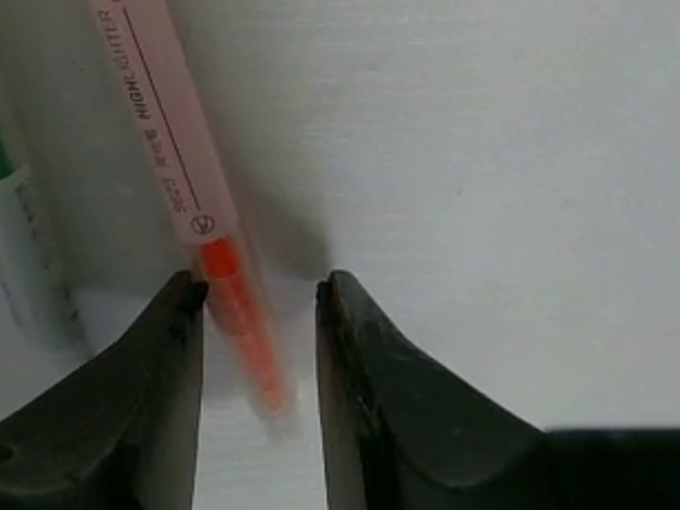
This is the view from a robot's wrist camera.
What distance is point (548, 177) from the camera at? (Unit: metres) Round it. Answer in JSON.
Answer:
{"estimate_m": 0.16}
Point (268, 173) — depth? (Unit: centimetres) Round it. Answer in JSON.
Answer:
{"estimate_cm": 14}
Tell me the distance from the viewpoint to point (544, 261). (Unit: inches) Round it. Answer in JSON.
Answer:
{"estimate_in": 7}
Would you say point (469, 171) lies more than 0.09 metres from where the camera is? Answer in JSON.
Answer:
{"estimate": true}
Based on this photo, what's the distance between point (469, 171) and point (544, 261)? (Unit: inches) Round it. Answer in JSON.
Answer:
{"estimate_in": 1}
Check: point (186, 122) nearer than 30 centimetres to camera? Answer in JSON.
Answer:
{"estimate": true}
